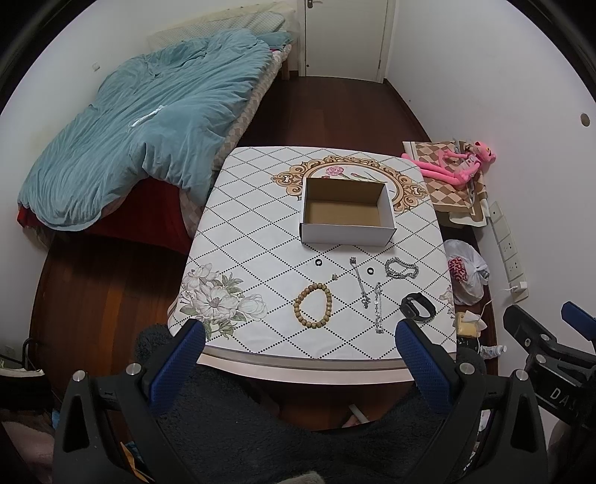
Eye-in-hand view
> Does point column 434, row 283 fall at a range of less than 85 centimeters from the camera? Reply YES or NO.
YES
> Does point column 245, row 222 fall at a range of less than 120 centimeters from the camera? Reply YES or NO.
YES
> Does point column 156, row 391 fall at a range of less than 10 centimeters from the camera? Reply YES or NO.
YES
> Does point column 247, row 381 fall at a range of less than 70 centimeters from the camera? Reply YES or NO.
YES
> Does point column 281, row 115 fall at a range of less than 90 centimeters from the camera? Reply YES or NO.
NO
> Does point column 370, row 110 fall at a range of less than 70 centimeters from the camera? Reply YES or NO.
NO
